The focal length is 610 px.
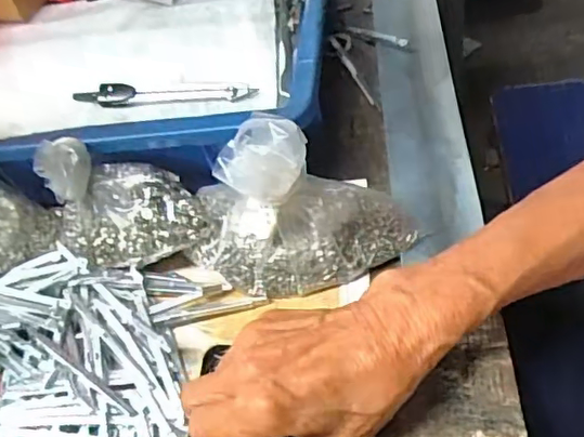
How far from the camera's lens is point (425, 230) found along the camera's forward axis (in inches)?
14.19

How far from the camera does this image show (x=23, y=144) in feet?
1.28

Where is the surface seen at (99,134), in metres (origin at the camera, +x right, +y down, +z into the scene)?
(-0.121, -0.053, 0.381)

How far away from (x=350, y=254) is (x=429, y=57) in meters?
0.20

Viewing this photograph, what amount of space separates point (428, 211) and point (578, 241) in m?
0.10

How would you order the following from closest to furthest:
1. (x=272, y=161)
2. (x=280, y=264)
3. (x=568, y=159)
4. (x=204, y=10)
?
(x=272, y=161)
(x=280, y=264)
(x=204, y=10)
(x=568, y=159)

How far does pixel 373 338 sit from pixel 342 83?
10.35 inches

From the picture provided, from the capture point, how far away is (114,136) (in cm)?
37.6

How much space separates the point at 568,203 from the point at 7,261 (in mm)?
347

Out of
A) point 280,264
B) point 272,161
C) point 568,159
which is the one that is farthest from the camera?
point 568,159

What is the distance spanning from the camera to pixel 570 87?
1.15m

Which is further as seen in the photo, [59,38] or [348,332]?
[59,38]

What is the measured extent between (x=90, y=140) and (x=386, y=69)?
0.23 meters

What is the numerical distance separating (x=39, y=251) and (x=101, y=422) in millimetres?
146

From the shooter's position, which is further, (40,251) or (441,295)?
(40,251)

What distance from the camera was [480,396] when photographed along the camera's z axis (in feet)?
1.00

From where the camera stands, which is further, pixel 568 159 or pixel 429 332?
pixel 568 159

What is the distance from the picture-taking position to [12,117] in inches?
15.78

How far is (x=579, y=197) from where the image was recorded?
29.3 centimetres

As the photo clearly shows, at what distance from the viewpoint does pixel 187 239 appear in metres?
0.37

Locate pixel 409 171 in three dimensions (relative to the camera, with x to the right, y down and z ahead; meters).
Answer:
(0.077, -0.031, 0.399)

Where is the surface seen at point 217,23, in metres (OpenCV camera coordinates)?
(-0.048, -0.126, 0.390)

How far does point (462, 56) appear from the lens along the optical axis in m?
1.41
